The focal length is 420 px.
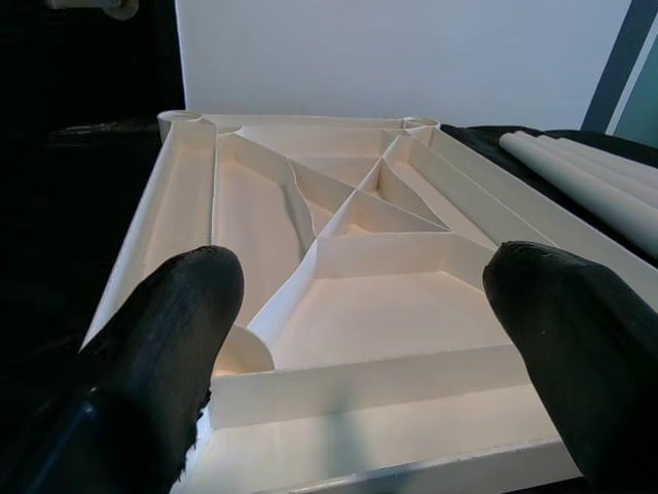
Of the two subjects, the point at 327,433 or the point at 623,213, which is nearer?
the point at 327,433

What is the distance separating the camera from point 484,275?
0.105m

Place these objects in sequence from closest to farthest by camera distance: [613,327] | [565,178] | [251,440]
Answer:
[613,327] < [251,440] < [565,178]

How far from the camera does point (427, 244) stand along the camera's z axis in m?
0.300

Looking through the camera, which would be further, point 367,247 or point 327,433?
point 367,247

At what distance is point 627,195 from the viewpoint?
1.333 feet

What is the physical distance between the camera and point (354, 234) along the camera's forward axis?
34.0cm

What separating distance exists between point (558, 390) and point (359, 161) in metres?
0.400

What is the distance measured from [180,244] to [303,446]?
164 mm

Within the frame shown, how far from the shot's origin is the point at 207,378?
8.2 centimetres

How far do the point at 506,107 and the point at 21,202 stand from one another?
0.778 meters

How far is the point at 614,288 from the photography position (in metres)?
0.068

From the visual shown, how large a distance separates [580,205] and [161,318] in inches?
19.14

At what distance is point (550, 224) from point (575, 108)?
2.065ft

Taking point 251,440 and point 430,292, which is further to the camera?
point 430,292

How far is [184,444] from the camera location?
0.233 ft

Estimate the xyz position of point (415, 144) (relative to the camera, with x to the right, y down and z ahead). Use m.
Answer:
(0.099, -0.128, 0.515)

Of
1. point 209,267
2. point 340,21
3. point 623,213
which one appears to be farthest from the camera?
point 340,21

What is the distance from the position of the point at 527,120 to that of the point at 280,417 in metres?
0.822

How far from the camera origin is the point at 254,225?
330mm

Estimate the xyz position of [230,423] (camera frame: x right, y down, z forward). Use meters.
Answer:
(-0.045, 0.076, 0.178)

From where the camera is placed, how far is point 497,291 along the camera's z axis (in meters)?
0.097

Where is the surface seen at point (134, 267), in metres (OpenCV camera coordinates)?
(-0.112, 0.011, 0.228)
